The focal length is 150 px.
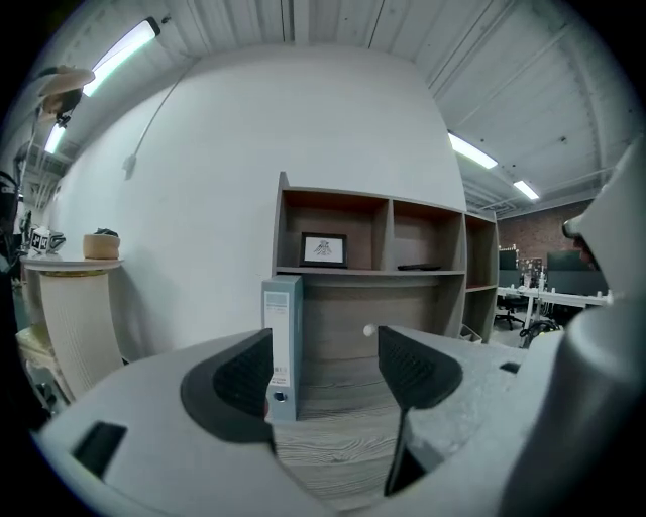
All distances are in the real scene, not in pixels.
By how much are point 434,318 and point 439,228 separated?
0.371m

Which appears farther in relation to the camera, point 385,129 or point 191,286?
point 385,129

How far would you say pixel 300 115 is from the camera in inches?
20.50

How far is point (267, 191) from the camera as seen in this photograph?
0.503 m

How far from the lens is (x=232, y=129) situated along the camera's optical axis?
1.627 feet

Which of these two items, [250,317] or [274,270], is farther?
[250,317]

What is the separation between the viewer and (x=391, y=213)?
39.2 cm

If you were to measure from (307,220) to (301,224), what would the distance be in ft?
0.081

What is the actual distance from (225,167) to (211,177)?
7.1 centimetres

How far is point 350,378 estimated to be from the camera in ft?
1.495

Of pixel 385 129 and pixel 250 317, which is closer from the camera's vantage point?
pixel 250 317

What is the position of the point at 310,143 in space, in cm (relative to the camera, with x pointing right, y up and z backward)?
(-5.9, 44.4, -52.0)

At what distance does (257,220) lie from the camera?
1.632 feet

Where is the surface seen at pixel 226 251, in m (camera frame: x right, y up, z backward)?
(-0.352, 0.015, -0.488)

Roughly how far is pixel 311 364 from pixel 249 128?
3.189 ft

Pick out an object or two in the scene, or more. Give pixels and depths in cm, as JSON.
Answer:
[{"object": "binder", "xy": [282, 348], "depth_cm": 24.1}]

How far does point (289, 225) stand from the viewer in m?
0.493

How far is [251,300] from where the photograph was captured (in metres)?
0.489
